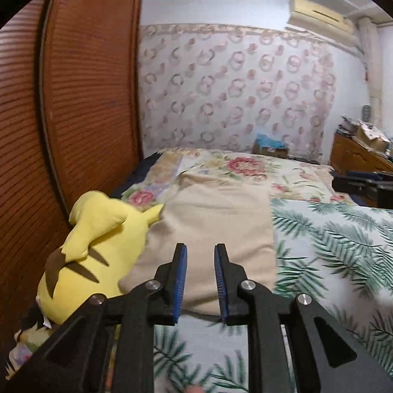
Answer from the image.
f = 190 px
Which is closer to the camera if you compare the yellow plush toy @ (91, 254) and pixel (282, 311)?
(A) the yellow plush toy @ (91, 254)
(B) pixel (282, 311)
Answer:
B
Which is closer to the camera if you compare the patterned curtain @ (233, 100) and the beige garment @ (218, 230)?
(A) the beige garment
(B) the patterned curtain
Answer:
A
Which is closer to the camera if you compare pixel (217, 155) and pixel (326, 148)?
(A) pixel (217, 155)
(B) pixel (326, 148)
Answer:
A
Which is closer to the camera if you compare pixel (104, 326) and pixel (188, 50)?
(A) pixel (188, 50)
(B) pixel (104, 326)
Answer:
B
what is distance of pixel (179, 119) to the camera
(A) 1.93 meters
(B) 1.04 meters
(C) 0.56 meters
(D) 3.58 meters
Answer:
A
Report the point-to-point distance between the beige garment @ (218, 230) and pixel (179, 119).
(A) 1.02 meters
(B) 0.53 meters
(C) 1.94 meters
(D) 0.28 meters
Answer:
C
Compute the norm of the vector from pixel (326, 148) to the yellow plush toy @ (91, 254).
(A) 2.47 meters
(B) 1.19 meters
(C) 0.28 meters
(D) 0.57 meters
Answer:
A
